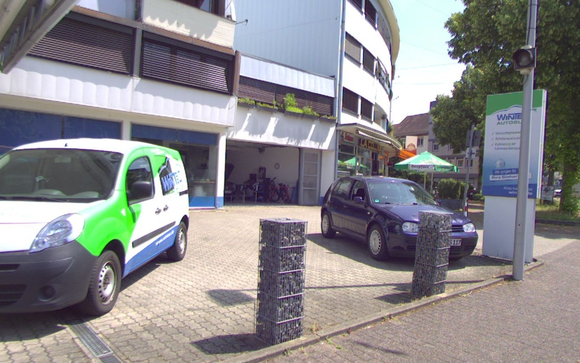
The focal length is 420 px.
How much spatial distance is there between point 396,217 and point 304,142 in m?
12.4

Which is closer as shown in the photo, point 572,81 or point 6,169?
point 6,169

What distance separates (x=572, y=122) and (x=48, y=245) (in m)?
19.1

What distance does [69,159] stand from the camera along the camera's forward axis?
5.90m

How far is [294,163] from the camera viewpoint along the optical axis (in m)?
21.7

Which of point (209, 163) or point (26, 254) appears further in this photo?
point (209, 163)

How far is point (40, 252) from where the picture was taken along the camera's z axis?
141 inches

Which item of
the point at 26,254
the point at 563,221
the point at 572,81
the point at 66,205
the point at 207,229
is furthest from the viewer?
the point at 572,81

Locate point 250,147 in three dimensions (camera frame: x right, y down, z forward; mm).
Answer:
(-2197, -1813, 23438)

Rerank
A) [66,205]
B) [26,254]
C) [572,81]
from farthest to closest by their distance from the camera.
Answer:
[572,81]
[66,205]
[26,254]

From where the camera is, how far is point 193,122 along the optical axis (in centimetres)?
1543

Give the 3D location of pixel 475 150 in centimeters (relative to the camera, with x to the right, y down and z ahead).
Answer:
(371, -60, 847)

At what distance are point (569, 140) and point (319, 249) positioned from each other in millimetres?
14271

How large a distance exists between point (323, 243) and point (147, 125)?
8.45 meters

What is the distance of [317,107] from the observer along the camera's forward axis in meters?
20.2

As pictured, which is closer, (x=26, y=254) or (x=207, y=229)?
(x=26, y=254)

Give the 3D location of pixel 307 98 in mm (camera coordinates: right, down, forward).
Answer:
(807, -3582, 19222)

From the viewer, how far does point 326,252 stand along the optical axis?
7716 millimetres

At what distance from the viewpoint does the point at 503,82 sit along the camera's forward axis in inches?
657

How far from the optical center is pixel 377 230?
7.33 m

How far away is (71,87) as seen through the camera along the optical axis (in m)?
12.2

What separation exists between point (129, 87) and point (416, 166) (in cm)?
1428

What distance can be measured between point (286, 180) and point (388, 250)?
15.1m
